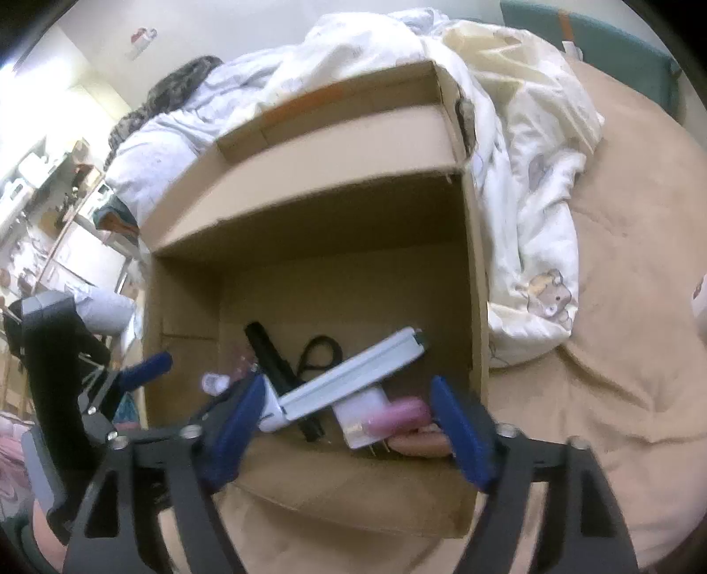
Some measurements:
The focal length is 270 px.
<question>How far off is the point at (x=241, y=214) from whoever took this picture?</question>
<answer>roughly 16.1 cm</answer>
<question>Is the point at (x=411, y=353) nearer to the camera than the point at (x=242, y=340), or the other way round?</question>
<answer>the point at (x=411, y=353)</answer>
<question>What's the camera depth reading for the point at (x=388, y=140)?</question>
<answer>roughly 15.6 cm</answer>
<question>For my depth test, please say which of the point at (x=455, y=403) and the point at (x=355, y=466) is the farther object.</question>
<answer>the point at (x=355, y=466)</answer>
